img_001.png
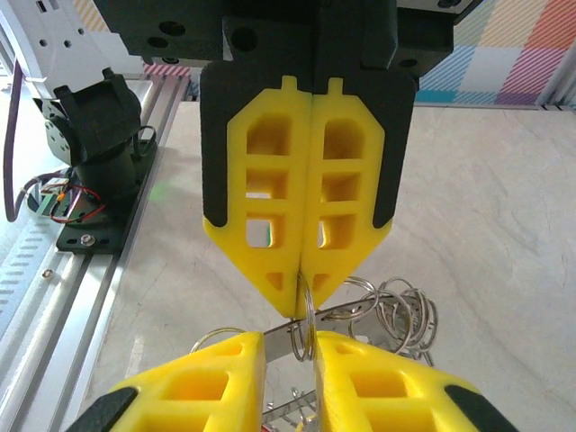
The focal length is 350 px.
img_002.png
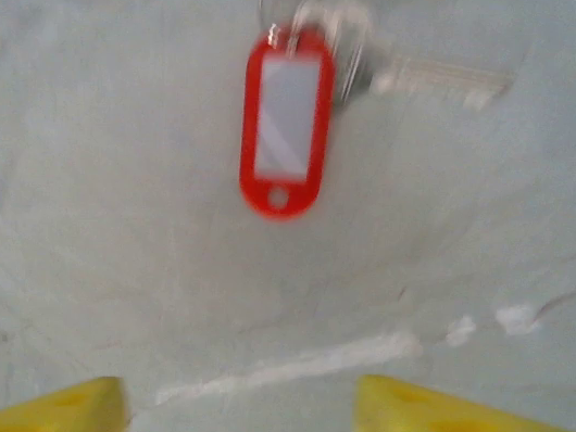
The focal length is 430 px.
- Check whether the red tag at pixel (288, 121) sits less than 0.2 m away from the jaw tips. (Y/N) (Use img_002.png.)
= Y
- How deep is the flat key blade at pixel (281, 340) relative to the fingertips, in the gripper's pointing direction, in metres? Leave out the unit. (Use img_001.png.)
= 0.011
